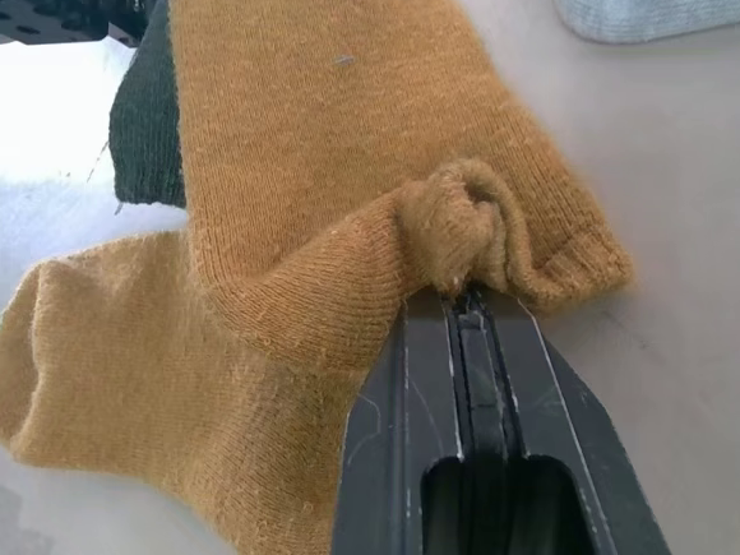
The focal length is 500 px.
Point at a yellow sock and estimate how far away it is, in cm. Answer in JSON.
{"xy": [320, 172], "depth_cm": 11.1}
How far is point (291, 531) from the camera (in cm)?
9.4
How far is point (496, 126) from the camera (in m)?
0.103
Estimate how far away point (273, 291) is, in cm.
9.2
